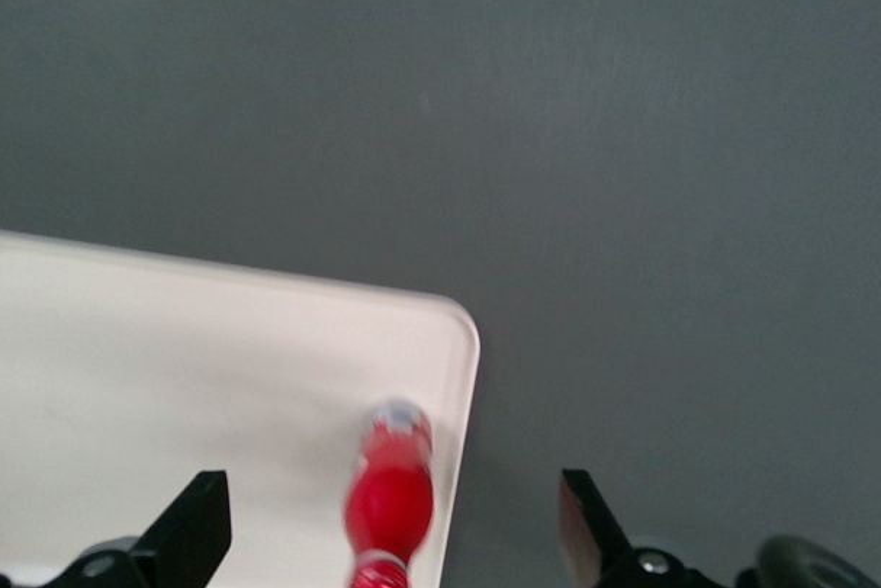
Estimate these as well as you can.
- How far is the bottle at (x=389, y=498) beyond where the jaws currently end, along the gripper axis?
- The bottle at (x=389, y=498) is 12.5 cm ahead.
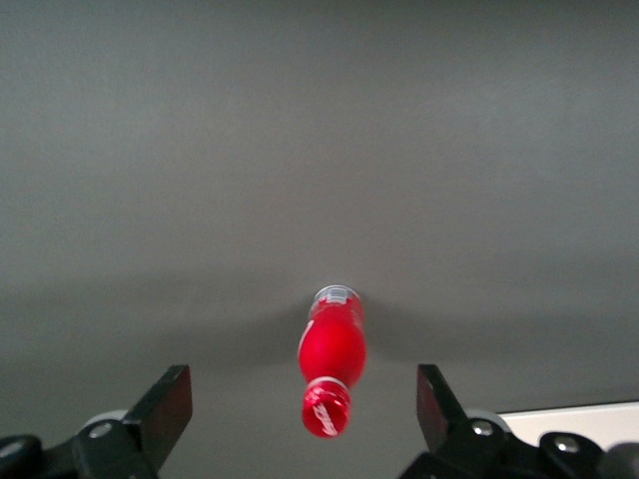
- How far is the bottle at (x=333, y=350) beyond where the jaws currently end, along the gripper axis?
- The bottle at (x=333, y=350) is 10.3 cm ahead.
